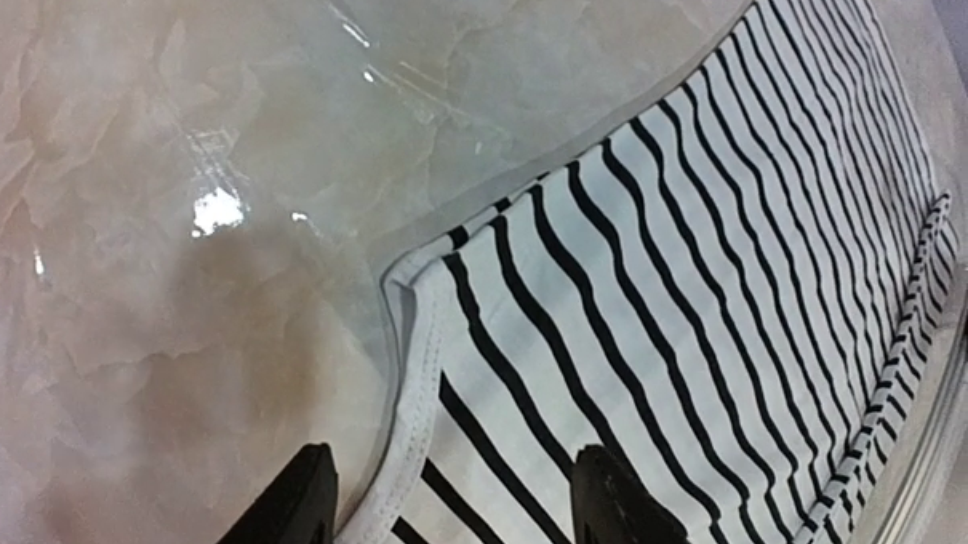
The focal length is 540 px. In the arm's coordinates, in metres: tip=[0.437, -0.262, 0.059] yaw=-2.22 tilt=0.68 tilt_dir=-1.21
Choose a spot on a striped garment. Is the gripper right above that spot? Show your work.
Striped garment: pixel (712, 296)
Going straight down, the gripper lands at: (369, 399)
Gap right in the picture ≈ 0.141 m
Gap up in the picture ≈ 0.024 m
Picture right, in the arm's axes = (cos(yaw), sin(yaw)) = (cos(-2.22), sin(-2.22)) = (-0.605, -0.797)
Picture up, in the arm's axes = (-sin(yaw), cos(yaw)) = (0.797, -0.605)
Move = gap right * picture right + gap up * picture up = 0.141 * (-0.605, -0.797) + 0.024 * (0.797, -0.605) = (-0.066, -0.127) m
Goal = tip + move = (0.437, -0.262) + (-0.066, -0.127) = (0.371, -0.389) m
Length of the move = sqrt((-0.066)^2 + (-0.127)^2) = 0.143 m
Lined up (within 0.02 m)? 0.143 >= 0.02, so no
